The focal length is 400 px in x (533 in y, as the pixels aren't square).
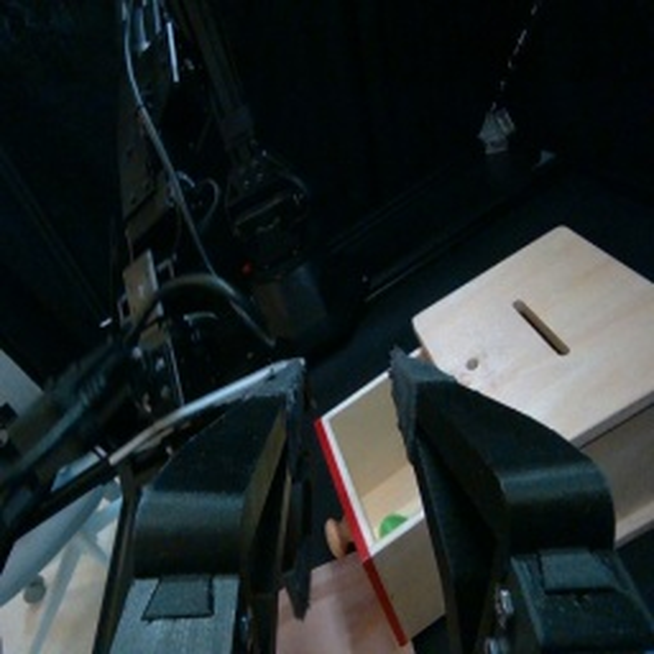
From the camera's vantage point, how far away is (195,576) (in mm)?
70

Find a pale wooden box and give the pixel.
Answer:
(537, 335)

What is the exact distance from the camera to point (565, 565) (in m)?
0.071

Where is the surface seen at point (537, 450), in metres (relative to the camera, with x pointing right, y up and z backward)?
(0.044, -0.020, -0.085)

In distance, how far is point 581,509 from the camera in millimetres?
72

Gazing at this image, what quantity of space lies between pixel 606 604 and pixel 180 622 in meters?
0.072

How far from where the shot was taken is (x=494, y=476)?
0.081 meters

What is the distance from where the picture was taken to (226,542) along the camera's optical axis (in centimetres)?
7.0

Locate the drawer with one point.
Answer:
(399, 578)

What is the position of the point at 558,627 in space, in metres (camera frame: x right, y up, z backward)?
(0.038, -0.038, -0.066)

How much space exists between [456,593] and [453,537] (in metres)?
0.010

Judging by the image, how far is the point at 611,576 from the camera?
0.071m

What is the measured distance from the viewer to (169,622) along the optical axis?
66mm

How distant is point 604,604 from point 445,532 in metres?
0.044

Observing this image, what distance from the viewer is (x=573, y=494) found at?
7.3 cm

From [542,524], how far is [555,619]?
0.037 feet
